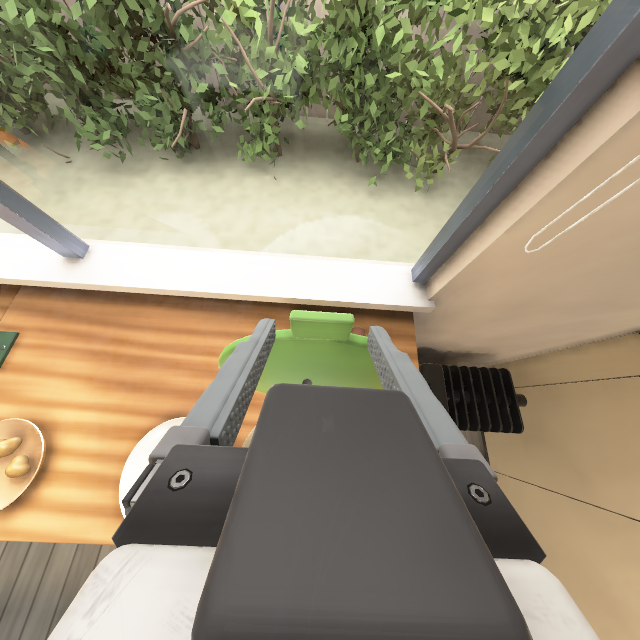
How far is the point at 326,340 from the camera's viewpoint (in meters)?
0.197

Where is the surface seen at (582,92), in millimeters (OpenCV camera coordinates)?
(273, -237, 235)

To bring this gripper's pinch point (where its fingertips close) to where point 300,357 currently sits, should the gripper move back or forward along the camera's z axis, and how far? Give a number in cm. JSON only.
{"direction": "forward", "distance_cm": 6.3}

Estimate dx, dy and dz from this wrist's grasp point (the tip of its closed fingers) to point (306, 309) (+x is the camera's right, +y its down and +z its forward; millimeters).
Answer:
(-38, -38, 449)

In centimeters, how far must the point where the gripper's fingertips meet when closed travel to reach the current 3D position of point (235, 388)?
8.5

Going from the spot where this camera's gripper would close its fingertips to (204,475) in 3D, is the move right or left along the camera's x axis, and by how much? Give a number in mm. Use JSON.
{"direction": "left", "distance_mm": 28}

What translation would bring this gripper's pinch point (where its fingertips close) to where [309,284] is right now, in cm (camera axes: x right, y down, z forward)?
(-2.8, -10.0, 40.7)

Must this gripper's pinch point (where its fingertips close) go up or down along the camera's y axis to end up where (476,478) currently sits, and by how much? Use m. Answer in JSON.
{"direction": "down", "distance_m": 0.029}

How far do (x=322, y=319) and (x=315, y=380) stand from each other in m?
0.149

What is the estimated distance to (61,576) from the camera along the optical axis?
1051 millimetres

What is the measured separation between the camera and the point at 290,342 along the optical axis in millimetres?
202

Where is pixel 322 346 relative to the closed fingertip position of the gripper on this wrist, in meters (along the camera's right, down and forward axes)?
(0.001, 0.015, 0.038)

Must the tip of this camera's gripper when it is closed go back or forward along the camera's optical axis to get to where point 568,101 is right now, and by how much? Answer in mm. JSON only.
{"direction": "forward", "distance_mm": 74}

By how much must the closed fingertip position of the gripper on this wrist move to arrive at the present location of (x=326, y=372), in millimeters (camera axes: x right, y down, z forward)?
(6, 53, 99)

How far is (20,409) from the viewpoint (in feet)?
1.631

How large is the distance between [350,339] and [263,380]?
16.3 centimetres

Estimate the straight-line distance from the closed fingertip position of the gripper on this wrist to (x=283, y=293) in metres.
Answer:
0.412

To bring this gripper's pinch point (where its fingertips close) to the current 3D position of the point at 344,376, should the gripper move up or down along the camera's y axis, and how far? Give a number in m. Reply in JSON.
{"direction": "down", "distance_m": 0.060}

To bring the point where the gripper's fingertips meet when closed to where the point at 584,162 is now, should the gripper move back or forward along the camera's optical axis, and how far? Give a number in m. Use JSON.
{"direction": "forward", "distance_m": 0.083}

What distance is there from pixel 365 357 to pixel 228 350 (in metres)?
0.138
